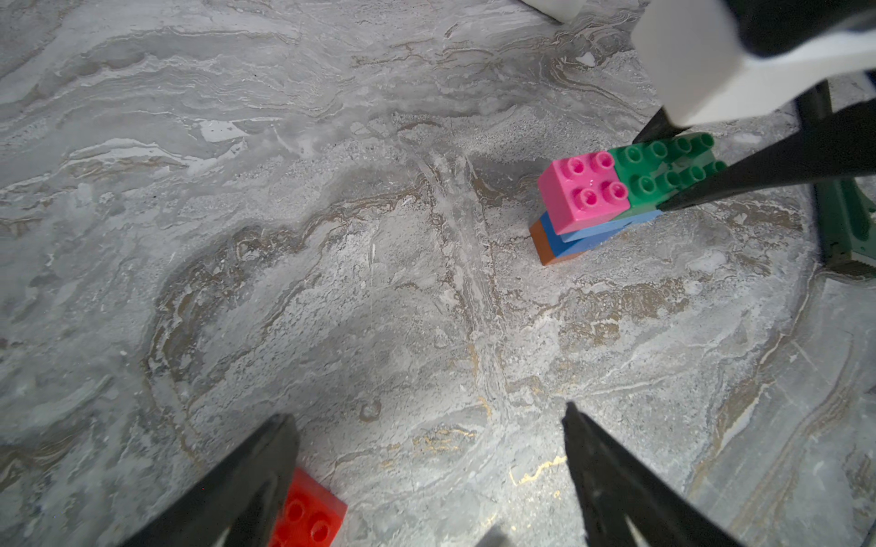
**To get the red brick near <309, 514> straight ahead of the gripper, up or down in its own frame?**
The gripper should go down.

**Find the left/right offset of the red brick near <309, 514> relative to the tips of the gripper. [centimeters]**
Just about 6.5 centimeters left.

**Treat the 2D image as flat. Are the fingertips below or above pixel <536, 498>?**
In the 2D image, the fingertips are above pixel <536, 498>.

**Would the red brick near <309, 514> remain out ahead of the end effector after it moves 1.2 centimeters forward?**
Yes.

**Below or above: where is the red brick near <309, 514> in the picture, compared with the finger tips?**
The red brick near <309, 514> appears below the finger tips in the picture.

